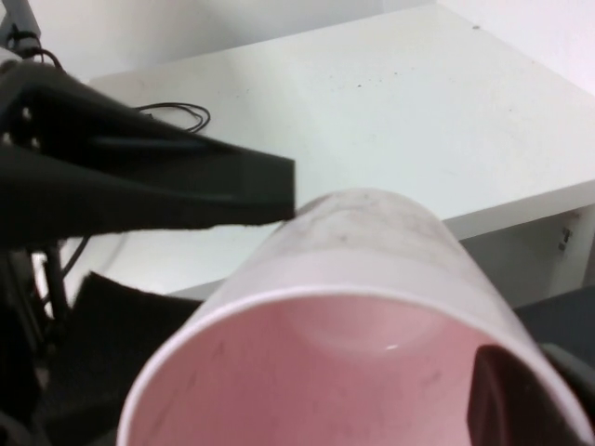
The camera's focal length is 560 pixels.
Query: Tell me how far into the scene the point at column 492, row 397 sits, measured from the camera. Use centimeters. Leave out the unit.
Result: 9.8
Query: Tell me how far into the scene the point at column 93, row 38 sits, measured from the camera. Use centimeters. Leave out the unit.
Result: 98.1
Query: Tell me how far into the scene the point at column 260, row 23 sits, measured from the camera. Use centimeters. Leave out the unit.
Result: 103.1
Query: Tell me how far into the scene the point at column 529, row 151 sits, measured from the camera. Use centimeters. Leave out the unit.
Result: 60.6
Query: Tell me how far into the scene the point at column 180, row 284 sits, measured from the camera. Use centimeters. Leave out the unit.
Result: 48.7
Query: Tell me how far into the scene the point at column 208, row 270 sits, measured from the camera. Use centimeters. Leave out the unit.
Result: 49.6
